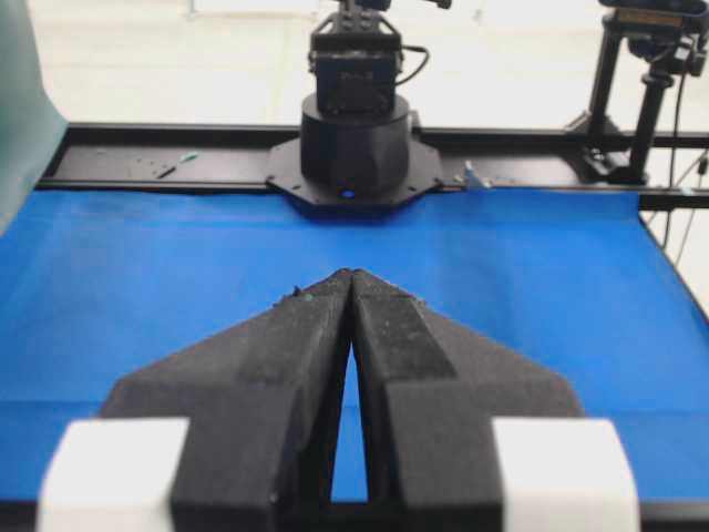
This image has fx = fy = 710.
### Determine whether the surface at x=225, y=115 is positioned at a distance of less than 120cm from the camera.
No.

